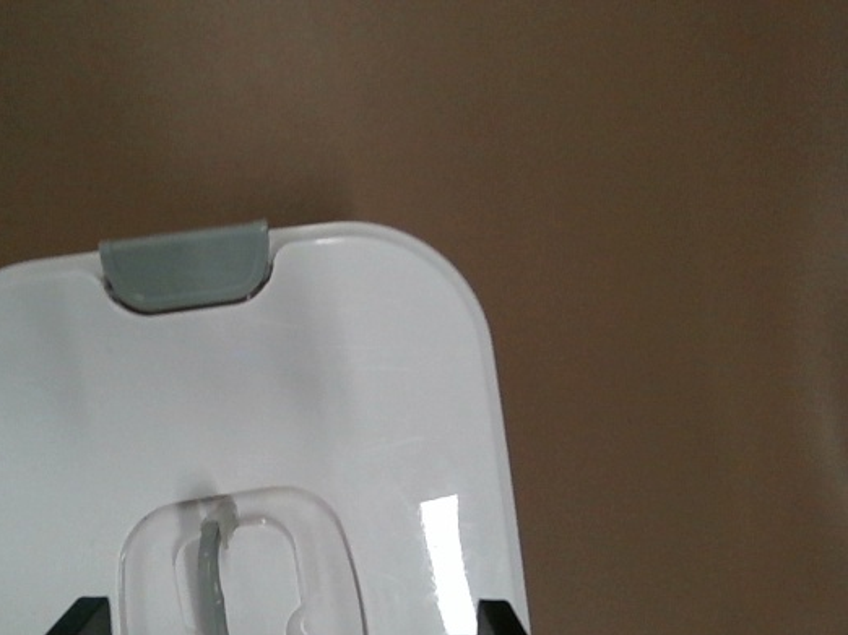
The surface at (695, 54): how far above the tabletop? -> Its height is 0.0 in.
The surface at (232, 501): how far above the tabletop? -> It's 6.0 in up.
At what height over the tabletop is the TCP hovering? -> The tips are 9.5 in up.
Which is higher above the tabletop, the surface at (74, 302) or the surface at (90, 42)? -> The surface at (74, 302) is higher.
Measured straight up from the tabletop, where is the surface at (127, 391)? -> Its height is 6.1 in.
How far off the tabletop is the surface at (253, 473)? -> It's 6.0 in up.
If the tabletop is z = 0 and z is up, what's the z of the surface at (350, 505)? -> It's 6.0 in up.
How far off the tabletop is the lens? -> The camera is at 15.9 in.
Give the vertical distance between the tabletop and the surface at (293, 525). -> It's 6.0 in up.
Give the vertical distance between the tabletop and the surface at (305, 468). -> Its height is 6.0 in.
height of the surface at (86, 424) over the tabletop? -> Its height is 6.0 in.
